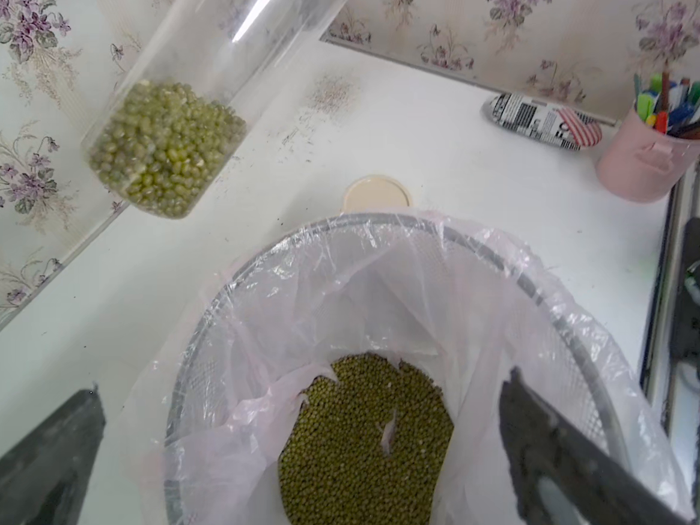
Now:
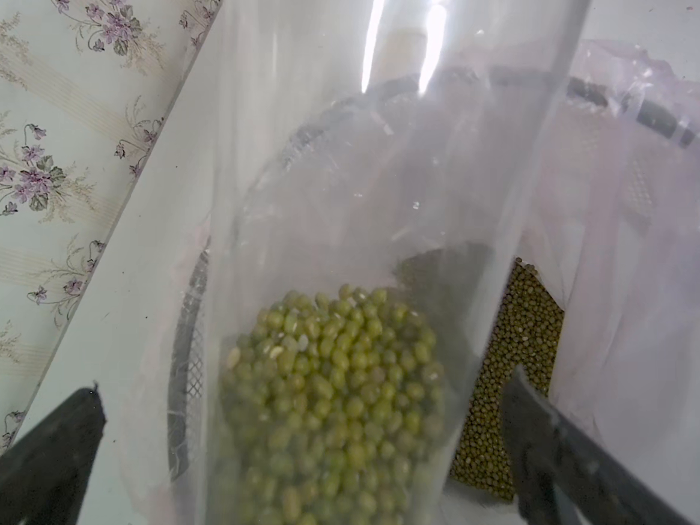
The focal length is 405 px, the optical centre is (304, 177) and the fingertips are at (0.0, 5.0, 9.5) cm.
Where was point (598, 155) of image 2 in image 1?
[494, 301]
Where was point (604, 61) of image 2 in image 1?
[506, 244]
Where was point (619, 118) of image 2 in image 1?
[508, 279]
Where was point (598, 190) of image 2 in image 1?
[491, 323]
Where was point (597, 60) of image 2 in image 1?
[502, 242]
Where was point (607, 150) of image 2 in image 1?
[499, 298]
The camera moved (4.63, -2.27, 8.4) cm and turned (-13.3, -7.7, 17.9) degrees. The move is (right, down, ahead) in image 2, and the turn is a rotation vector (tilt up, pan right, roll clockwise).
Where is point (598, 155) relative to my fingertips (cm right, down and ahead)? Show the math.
In image 1: (494, 301)
Lens distortion: small, but non-square pixels can throw off triangulation
Depth by eye ~ 16.3 cm
Right of the camera = (x - centre x) * depth / focal length = (598 - 304) * 16.3 / 405 = 11.8 cm
Down from the camera = (y - centre y) * depth / focal length = (155 - 177) * 16.3 / 405 = -0.9 cm
From the fingertips = (right, down, depth) - fingertips = (11.8, -0.9, 16.3) - (0.0, 5.0, 9.5) = (11.8, -5.9, 6.8) cm
Between the fingers? no
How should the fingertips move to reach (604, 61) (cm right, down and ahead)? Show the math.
In image 1: (506, 244)
Lens distortion: small
Corrected for the turn = (506, 244) rotated by (13.3, 7.7, -17.9) degrees = (577, 72)
Disparity in x = 577 - 604 = -27 px
Pixels from centre = 577 - 304 = 273 px
Depth = (focal length * move right - pixels from centre * move ahead) / disparity = (405 * 4.63 - 273 * 8.4) / (-27) = (1875.15 - 2293.2) / (-27) = -418.05 / (-27) = 15.5 cm
Right of the camera ~ 11.5 cm
Down from the camera ~ -4.2 cm
From the fingertips = (right, down, depth) - fingertips = (11.5, -4.2, 15.5) - (0.0, 5.0, 9.5) = (11.5, -9.2, 6.0) cm
Between the fingers? no
